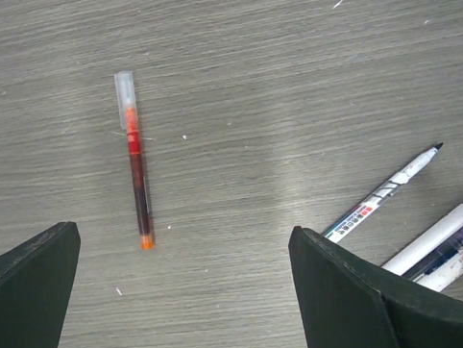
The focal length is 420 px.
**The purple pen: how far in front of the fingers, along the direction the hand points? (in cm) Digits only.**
7.5

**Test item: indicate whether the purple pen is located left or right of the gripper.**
right

